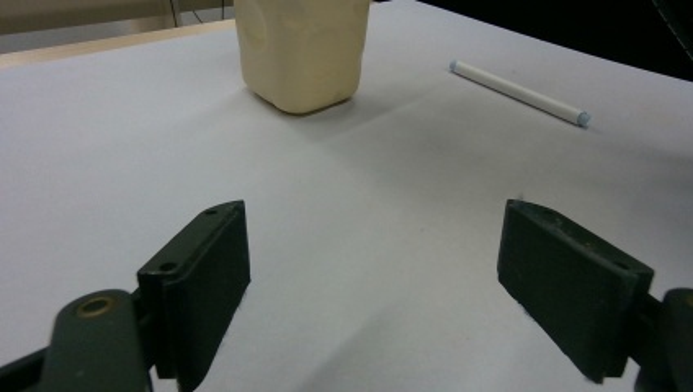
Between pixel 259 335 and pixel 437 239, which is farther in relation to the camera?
pixel 437 239

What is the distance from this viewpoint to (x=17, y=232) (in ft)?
0.584

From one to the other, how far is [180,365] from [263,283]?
0.337ft

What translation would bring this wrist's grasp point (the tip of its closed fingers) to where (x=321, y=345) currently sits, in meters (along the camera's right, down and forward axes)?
(-0.020, 0.056, 0.036)

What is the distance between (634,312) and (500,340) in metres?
0.105

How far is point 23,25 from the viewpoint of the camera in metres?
1.253

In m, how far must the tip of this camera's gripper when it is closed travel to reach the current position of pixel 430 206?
0.117

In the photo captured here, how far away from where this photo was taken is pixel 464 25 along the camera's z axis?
0.544m

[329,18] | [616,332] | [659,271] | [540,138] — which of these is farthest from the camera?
[540,138]

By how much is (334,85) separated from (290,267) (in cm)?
16.3

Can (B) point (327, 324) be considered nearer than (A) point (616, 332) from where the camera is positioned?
No

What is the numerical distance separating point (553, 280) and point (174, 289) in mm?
79

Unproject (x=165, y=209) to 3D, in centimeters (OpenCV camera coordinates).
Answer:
(-10.2, 0.8, 20.0)

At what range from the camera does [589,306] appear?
0.070 meters

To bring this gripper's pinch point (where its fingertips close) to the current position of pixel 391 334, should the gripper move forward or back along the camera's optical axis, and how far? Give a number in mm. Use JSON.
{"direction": "forward", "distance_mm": 43}

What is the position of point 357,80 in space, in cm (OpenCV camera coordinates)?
(0.9, -9.8, 30.0)

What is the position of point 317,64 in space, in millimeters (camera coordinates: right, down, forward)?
(-21, -96, 259)

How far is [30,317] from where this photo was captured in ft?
0.481

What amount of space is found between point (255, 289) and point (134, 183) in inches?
4.33

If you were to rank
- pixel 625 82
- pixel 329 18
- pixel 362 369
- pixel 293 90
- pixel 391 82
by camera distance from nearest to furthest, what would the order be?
pixel 362 369, pixel 329 18, pixel 293 90, pixel 391 82, pixel 625 82

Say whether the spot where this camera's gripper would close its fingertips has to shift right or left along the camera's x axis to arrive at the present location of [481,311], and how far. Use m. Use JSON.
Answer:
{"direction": "right", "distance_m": 0.055}

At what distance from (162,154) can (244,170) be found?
58 mm

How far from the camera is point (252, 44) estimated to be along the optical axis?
0.266 metres

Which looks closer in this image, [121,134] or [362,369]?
[362,369]

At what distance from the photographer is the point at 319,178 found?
0.764 ft

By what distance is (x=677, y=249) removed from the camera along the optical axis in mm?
215

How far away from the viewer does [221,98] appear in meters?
0.301
